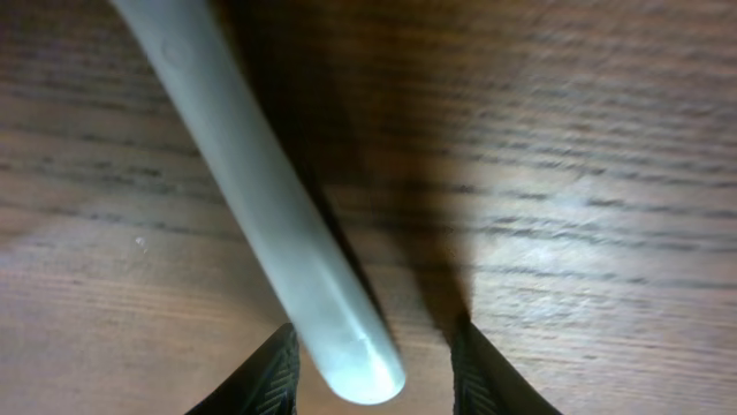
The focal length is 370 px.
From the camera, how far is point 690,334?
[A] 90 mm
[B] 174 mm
[A]
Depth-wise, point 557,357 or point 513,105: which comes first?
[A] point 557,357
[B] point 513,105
[B]
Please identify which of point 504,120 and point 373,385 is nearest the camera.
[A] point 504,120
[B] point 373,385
[A]
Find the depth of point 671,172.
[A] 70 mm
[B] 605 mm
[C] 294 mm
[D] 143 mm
[A]
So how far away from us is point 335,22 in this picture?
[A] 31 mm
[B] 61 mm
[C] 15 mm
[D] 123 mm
[B]
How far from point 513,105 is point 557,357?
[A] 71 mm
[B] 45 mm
[A]
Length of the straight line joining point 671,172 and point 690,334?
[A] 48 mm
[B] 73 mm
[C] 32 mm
[A]
